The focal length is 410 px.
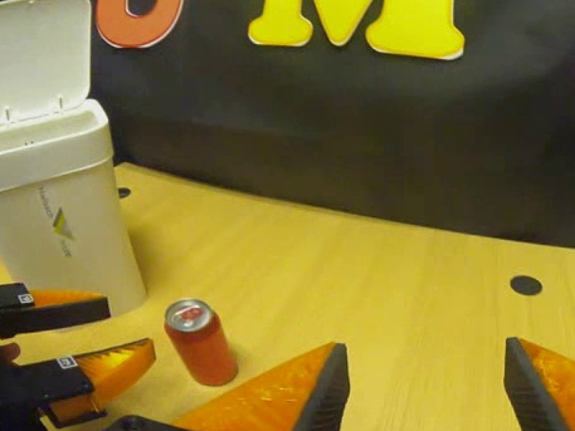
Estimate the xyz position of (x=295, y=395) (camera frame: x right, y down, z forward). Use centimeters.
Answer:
(-0.2, 6.5, 11.9)

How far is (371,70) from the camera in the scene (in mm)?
569

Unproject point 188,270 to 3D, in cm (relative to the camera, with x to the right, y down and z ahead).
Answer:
(-16.3, 10.0, 62.9)

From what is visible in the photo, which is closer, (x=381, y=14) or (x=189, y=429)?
(x=189, y=429)

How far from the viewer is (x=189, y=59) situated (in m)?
0.707

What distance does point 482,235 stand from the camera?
26.35 inches

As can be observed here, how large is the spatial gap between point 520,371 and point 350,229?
24.23 inches

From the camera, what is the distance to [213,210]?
2.626ft

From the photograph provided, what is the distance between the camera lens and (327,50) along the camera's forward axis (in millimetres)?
582

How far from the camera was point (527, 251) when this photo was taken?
2.047 feet

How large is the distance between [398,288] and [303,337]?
6.78 inches

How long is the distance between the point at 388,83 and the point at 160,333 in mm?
525

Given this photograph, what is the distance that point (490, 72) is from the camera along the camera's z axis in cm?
48.2

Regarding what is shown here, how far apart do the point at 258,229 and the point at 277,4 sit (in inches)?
17.29

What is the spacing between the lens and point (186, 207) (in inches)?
31.87

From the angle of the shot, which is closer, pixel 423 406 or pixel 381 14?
pixel 423 406

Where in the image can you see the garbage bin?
[47, 216]

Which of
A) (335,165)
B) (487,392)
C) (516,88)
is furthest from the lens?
(335,165)

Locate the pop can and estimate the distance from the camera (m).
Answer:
(200, 342), 0.386 m
